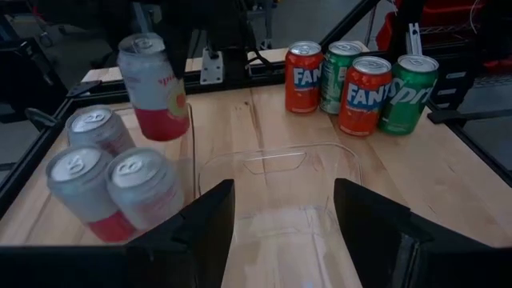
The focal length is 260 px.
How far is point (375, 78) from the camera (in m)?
0.367
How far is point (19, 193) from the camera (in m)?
0.405
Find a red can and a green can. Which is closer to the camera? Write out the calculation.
Red can: pixel (305, 56), depth ~ 42.3 cm
Green can: pixel (414, 67), depth ~ 36.9 cm
Depths: 36.9 < 42.3
Answer: green can
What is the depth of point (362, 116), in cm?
41.4
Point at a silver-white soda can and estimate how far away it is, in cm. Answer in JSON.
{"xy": [142, 183], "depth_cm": 25.8}
